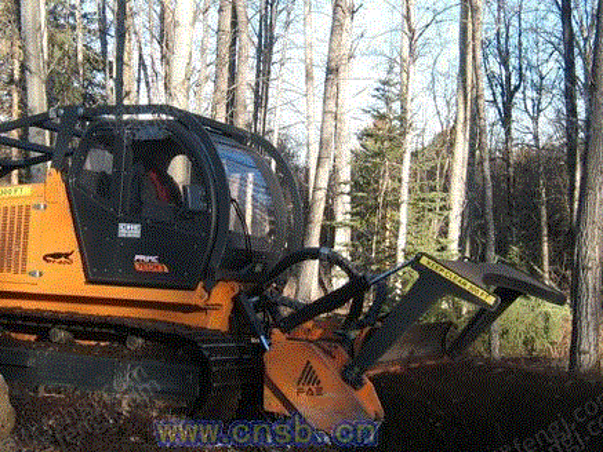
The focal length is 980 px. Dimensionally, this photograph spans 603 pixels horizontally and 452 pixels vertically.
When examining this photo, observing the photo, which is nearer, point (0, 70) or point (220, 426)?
point (220, 426)

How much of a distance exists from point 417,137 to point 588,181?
19963mm

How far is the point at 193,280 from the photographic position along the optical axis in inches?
317

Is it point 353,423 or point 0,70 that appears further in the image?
point 0,70

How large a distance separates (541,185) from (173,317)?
24.9m

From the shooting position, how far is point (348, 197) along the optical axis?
19.3 m

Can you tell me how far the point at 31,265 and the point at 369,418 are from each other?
332 centimetres

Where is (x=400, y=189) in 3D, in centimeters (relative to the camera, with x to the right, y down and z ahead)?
(207, -77, 2045)

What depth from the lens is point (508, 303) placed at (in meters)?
7.98

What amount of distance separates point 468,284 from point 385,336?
77 cm

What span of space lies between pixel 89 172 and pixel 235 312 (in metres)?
1.78

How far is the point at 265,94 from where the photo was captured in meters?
30.1

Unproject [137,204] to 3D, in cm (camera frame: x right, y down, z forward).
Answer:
(-141, -18, 832)

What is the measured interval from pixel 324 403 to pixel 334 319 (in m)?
1.41

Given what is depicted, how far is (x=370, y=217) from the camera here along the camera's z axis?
21740 mm

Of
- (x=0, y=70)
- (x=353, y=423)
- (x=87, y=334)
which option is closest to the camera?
(x=353, y=423)

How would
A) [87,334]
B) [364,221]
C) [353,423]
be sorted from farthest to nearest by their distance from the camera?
[364,221] > [87,334] > [353,423]

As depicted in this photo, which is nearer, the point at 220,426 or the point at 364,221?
the point at 220,426

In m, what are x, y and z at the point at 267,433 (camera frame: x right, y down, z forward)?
(-0.27, 1.61, 7.67)

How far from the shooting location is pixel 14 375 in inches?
342

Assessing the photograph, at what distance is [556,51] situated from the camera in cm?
3425

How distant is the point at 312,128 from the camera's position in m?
24.8

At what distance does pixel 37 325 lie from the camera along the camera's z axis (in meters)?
8.79
